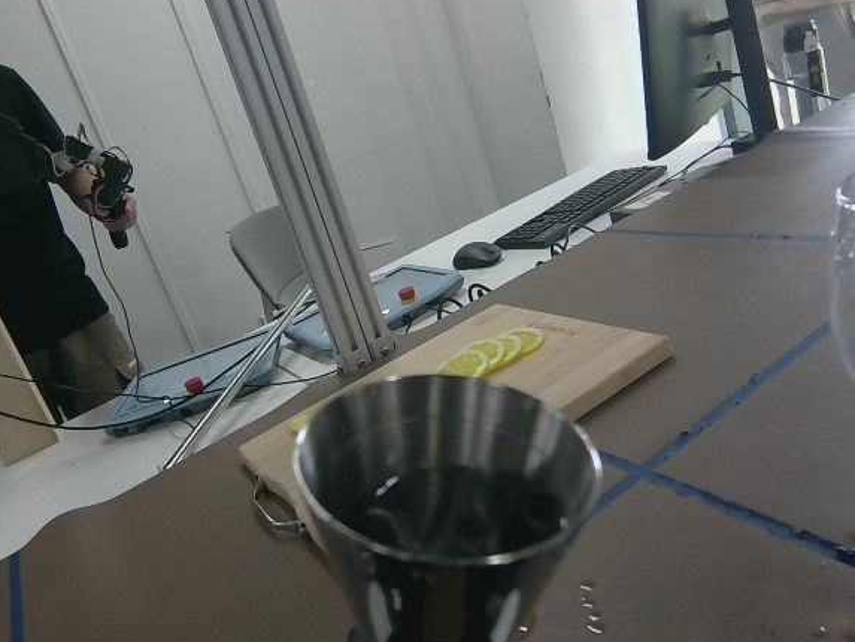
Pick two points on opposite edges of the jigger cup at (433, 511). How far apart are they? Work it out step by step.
True size ≈ 7.1 cm
Edges: (308, 511), (591, 511)
Size in the image = 591 − 308 = 283 px
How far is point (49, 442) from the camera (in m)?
1.211
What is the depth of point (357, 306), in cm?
76.4
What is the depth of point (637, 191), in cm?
148.0
